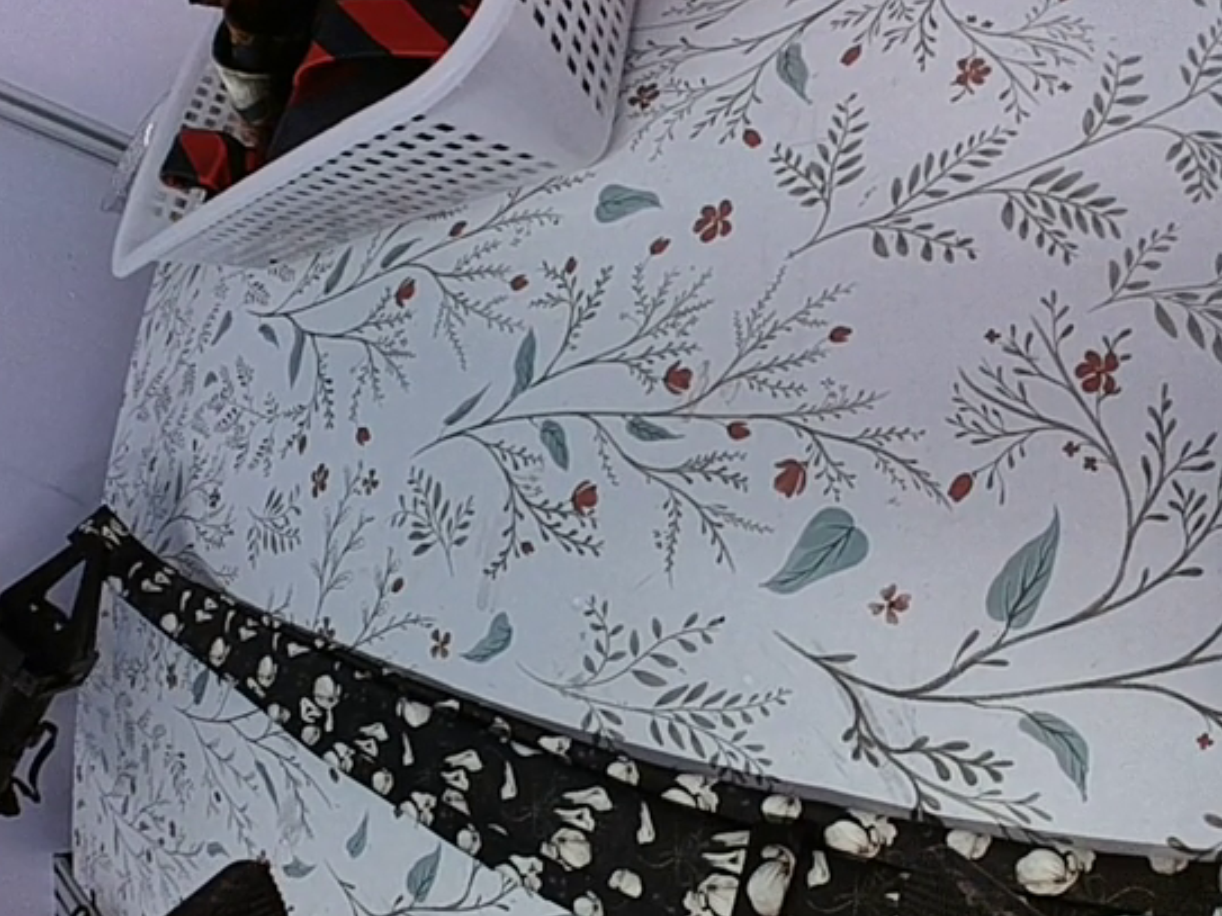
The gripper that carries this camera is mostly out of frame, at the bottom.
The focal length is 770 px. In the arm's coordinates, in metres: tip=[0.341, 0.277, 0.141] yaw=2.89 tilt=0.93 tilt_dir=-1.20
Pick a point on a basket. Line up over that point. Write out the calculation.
Basket: at (516, 106)
Spot straight below the gripper: (879, 791)
Offset right in the image ~ -0.071 m
Offset up in the image ~ 0.223 m
Image right, in the arm's axes = (cos(yaw), sin(yaw)) = (cos(2.89), sin(2.89)) = (-0.969, 0.249)
Image up, in the arm's axes = (-sin(yaw), cos(yaw)) = (-0.249, -0.969)
Move = offset right * image right + offset up * image up = -0.071 * (-0.969, 0.249) + 0.223 * (-0.249, -0.969) = (0.013, -0.234) m
Target = tip + move = (0.341, 0.277) + (0.013, -0.234) = (0.354, 0.043) m
Length of the move = sqrt(0.013**2 + (-0.234)**2) = 0.234 m
Already lined up (within 0.02 m)? 0.234 >= 0.02, so no
